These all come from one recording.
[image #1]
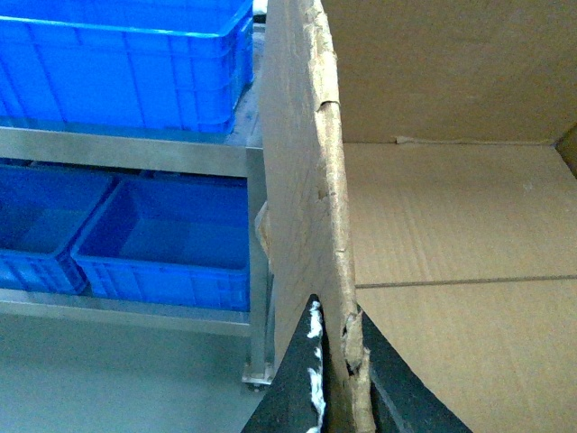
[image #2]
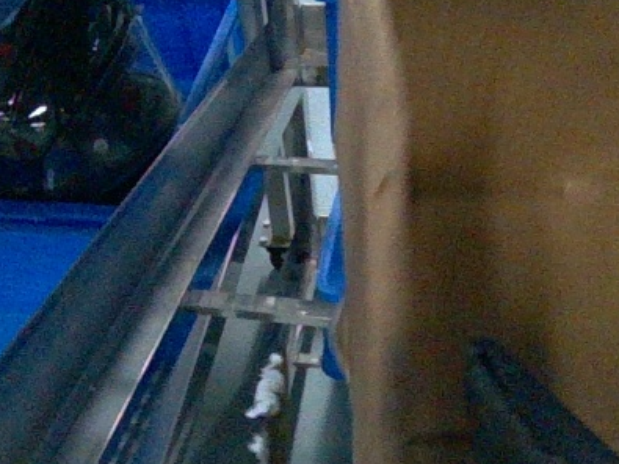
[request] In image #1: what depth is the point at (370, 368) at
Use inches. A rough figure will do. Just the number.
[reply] 3
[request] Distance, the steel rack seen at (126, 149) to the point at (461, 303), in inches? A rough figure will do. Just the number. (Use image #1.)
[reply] 21
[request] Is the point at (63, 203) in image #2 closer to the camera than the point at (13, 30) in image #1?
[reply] no
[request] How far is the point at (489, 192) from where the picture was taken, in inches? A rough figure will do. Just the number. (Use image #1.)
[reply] 13
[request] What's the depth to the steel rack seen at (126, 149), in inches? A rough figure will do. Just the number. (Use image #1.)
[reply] 23
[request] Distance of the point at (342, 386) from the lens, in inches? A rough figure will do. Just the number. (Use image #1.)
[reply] 3
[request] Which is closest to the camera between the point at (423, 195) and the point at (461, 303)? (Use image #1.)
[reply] point at (461, 303)
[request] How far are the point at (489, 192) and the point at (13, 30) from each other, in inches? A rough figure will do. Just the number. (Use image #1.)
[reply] 25
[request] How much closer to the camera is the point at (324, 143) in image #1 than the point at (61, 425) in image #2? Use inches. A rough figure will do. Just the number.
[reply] 11
